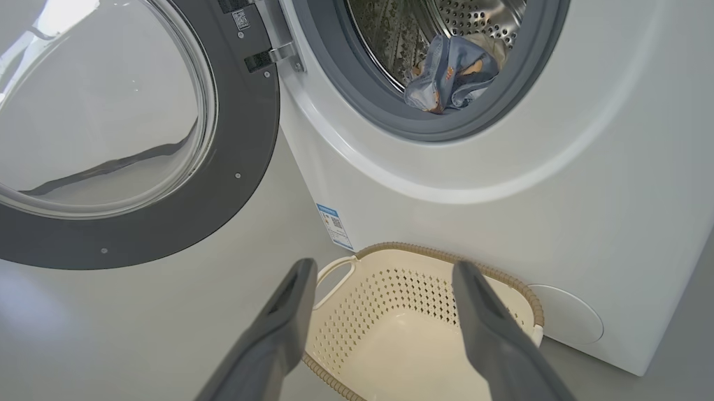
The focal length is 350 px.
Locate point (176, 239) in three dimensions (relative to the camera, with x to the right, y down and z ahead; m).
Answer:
(-0.258, 0.056, 0.499)

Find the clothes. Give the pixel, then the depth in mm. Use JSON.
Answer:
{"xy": [447, 77], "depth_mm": 423}

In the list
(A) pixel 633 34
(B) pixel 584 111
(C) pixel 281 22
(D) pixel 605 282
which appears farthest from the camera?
(C) pixel 281 22

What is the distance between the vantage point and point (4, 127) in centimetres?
35.3

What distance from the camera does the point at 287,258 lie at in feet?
2.573

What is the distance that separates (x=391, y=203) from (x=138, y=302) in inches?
26.61

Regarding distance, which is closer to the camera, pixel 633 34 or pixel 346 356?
pixel 633 34

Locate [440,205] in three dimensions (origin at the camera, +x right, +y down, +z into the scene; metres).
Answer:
(0.106, 0.006, 0.431)

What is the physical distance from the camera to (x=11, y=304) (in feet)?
3.094

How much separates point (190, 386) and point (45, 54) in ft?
1.640

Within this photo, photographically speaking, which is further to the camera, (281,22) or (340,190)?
(340,190)

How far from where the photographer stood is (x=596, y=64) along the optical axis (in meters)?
0.248

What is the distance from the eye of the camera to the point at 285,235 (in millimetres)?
864

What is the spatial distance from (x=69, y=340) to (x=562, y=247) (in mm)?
972

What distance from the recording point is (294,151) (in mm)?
621

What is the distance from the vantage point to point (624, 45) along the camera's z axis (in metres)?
0.229

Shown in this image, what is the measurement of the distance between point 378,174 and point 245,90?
0.697 feet

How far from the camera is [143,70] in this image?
396mm
